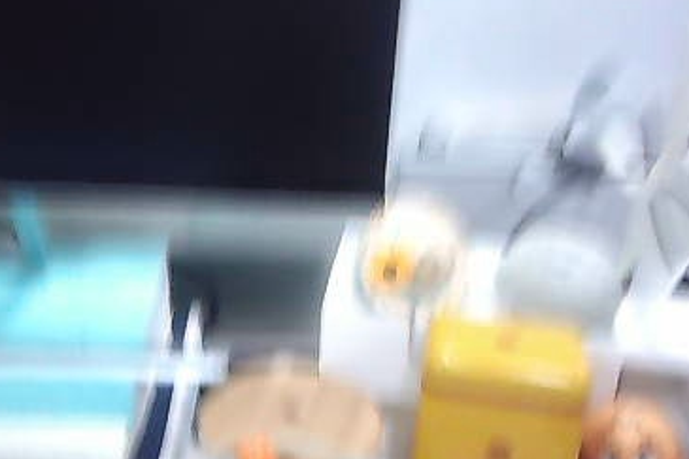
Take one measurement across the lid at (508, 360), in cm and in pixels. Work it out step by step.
Real size ≈ 8.3 cm
Endpoints: (426, 349), (589, 372)
Apparent size = √((589 - 426)² + (372 - 349)²) = 165 px
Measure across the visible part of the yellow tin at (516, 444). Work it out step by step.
Real size ≈ 8.4 cm
Endpoints: (415, 428), (577, 455)
Apparent size = √((577 - 415)² + (455 - 428)²) = 164 px
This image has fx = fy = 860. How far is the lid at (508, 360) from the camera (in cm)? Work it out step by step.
Distance = focal length × real size / apparent size = 860 × 8.3 / 165 = 43.3 cm
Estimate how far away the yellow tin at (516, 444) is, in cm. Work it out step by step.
Distance = focal length × real size / apparent size = 860 × 8.4 / 164 = 44.0 cm
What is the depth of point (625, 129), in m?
0.628
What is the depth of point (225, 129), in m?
0.483
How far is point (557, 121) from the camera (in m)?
0.711
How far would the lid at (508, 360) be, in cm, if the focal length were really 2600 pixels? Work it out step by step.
Distance = focal length × real size / apparent size = 2600 × 8.3 / 165 = 130.8 cm
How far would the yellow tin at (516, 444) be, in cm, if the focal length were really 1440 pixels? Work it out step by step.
Distance = focal length × real size / apparent size = 1440 × 8.4 / 164 = 73.8 cm
